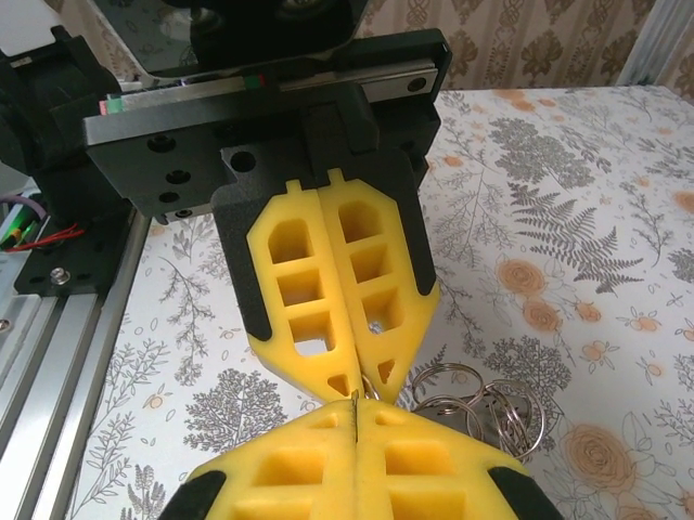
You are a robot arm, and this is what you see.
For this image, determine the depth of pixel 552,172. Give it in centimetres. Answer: Close to 47 centimetres.
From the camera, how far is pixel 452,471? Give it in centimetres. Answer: Its depth is about 7 centimetres.
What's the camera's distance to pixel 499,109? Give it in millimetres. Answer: Somewhere near 571 millimetres.
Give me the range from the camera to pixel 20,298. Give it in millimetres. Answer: Around 327 millimetres.
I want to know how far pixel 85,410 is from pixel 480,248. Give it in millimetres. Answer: Looks like 327 millimetres.
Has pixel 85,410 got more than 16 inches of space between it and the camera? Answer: no
